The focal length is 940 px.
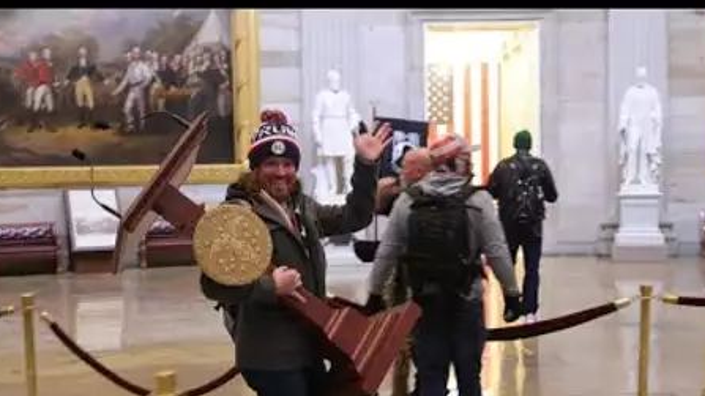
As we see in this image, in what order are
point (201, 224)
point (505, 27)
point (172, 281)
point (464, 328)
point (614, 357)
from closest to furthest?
1. point (201, 224)
2. point (464, 328)
3. point (614, 357)
4. point (172, 281)
5. point (505, 27)

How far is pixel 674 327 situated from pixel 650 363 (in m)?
1.50

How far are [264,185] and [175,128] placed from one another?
38.3 feet

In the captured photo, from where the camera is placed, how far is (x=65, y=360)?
8067mm

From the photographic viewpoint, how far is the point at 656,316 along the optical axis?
373 inches

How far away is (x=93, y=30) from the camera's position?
14.7 m

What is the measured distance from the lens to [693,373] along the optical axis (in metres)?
7.28

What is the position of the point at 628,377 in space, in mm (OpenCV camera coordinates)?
(2096, 1365, 7148)

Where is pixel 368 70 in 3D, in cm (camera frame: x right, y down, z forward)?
(25, -204, 1494)

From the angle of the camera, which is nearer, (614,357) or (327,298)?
(327,298)

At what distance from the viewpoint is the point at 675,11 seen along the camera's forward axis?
1481 cm

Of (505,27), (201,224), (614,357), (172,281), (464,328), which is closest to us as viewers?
(201,224)

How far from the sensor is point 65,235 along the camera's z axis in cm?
1445

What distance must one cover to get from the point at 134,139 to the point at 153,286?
10.5ft

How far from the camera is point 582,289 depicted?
37.7 feet

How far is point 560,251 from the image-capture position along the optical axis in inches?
604

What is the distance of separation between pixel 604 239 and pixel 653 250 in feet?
2.89

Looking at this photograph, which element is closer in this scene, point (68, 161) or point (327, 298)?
point (327, 298)

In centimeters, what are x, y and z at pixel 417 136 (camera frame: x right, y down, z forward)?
(71, -68, 1035)

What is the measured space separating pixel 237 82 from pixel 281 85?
71cm

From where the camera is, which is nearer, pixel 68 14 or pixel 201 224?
pixel 201 224

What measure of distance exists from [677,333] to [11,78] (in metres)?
10.5

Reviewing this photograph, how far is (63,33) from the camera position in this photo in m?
14.6
